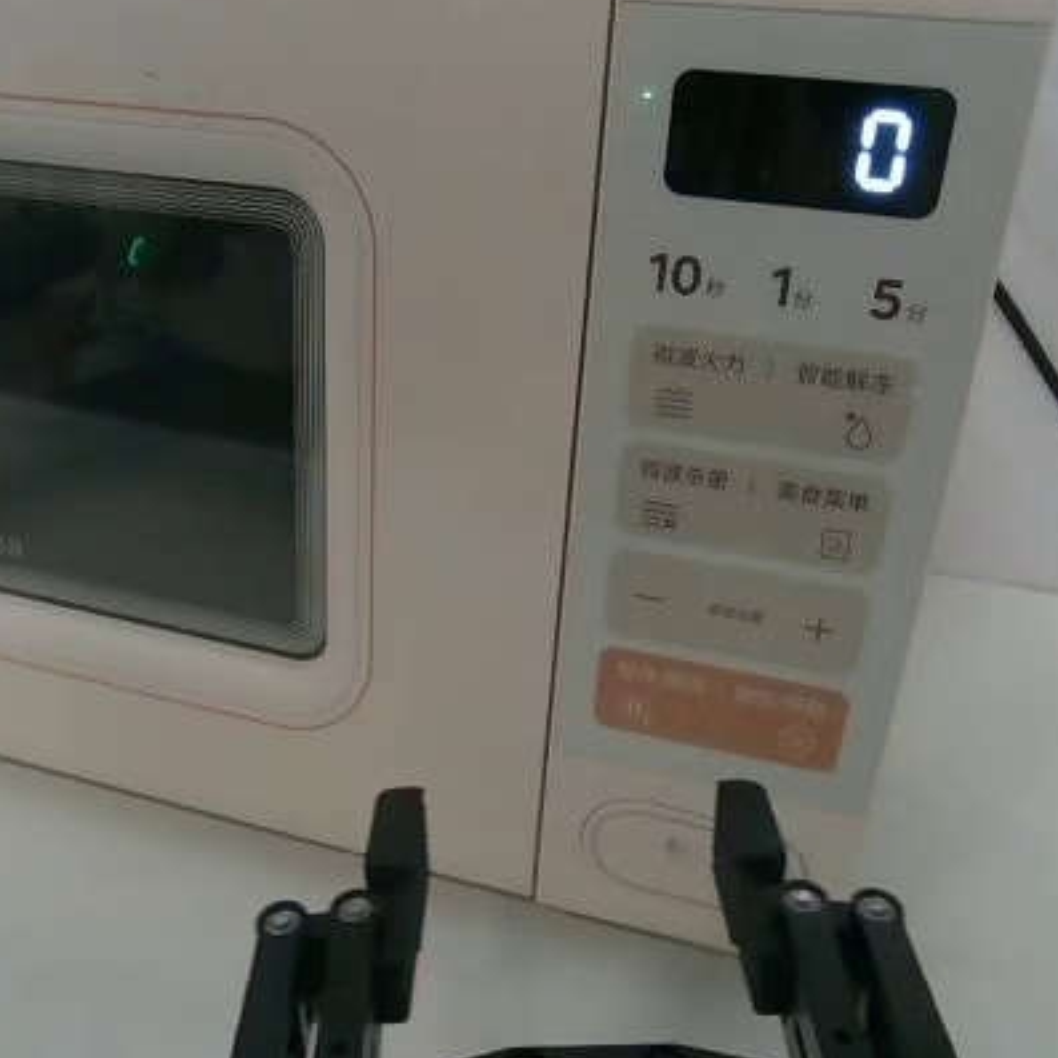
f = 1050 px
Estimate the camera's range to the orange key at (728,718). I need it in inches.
9.9 in.
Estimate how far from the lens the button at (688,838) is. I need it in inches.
10.5 in.
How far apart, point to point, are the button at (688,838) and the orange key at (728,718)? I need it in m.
0.039 m.
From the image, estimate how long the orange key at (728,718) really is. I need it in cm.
5.9 cm.
